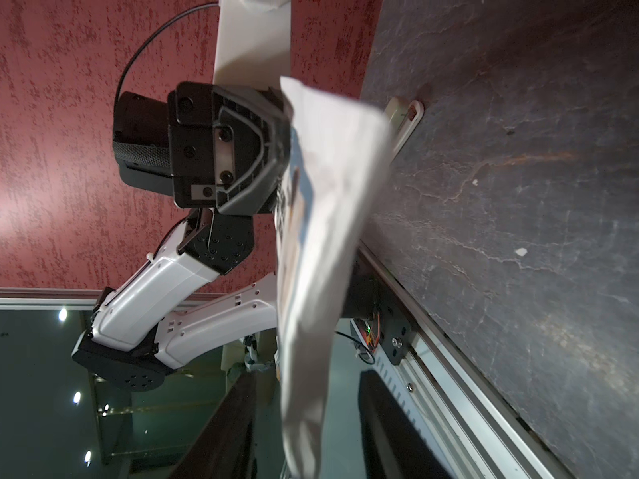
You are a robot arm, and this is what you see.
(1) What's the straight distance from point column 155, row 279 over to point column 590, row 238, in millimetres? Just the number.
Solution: 375
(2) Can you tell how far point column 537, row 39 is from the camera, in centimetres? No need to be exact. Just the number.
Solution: 24
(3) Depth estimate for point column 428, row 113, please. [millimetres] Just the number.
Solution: 358
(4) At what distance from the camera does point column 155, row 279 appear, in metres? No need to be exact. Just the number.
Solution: 0.28
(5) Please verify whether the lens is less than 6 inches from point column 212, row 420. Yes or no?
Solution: yes
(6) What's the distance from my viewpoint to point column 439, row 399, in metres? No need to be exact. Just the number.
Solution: 0.31
